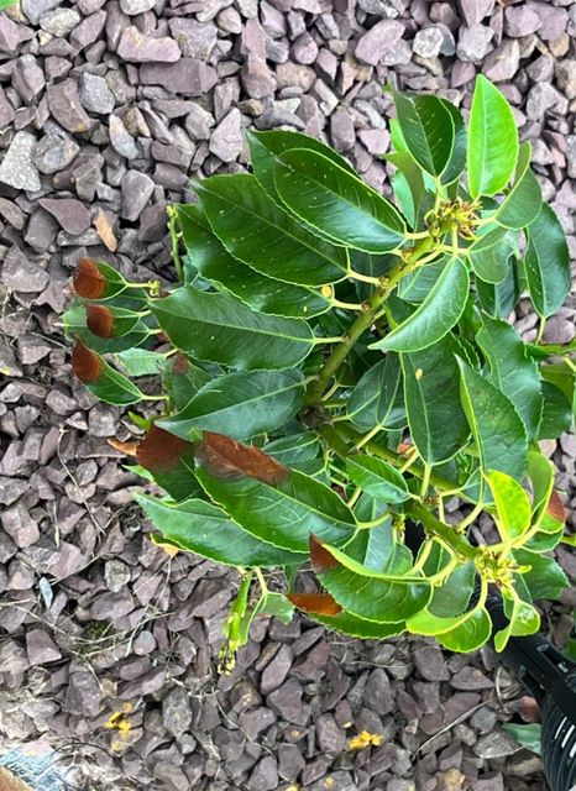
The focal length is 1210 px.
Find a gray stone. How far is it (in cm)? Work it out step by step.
Pixel: (181, 77)
Edges: (140, 73), (216, 78)
Size in the image = √((216 - 140)² + (78 - 73)²) = 76 px
Actual size ≈ 5.0 cm
Depth = focal length × actual size / size in the image = 1210 × 5.0 / 76 = 79.6 cm
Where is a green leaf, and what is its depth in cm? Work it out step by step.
Pixel: (211, 533)
Edges: (134, 496), (303, 559)
Size in the image = √((303 - 134)² + (559 - 496)²) = 180 px
Actual size ≈ 8.1 cm
Depth = focal length × actual size / size in the image = 1210 × 8.1 / 180 = 54.5 cm
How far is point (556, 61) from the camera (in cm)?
95.0
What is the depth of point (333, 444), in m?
0.626
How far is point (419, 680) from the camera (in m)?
0.947
